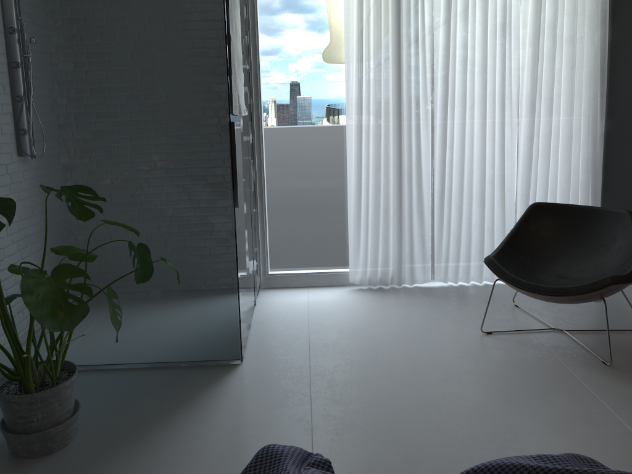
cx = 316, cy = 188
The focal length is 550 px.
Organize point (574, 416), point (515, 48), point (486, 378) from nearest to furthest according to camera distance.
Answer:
point (574, 416) < point (486, 378) < point (515, 48)

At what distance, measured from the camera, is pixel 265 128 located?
396 cm

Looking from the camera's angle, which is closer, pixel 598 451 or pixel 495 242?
pixel 598 451

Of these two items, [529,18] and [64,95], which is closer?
[64,95]

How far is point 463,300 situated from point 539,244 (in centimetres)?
65

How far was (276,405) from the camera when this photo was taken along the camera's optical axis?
2472 millimetres

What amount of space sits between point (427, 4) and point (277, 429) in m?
2.85

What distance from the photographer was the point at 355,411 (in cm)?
240

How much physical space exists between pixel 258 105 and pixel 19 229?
1752 mm

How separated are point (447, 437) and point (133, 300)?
5.44 ft

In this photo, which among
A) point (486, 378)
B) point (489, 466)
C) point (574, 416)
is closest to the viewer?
point (489, 466)

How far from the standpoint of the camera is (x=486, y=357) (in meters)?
2.88

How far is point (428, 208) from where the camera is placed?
3.95 m

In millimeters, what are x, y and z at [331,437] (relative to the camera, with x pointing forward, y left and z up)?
(2217, -61, -1015)

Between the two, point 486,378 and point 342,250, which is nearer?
point 486,378

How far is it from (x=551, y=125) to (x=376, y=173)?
4.18ft

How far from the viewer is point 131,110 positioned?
2.68m

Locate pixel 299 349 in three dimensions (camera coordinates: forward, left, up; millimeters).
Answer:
(3039, 91, -896)

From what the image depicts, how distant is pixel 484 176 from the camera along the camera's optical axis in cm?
388

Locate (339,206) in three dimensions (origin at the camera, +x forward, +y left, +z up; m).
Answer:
(4.05, -0.18, -0.13)

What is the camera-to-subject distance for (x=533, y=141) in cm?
383

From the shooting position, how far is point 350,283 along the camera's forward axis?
4094 mm

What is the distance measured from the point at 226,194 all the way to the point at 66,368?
3.46 ft
